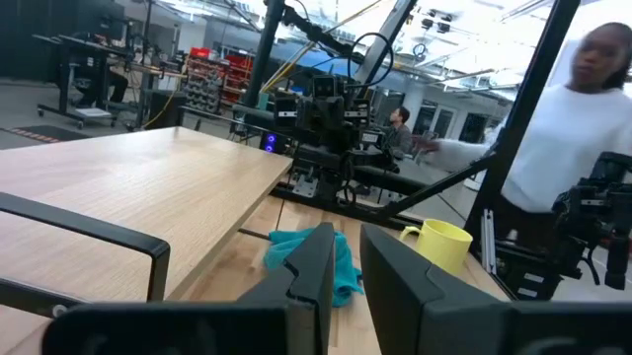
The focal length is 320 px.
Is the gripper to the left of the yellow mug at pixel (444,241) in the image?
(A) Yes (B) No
(A) Yes
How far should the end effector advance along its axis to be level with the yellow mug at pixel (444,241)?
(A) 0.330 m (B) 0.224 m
(A) 0.330 m
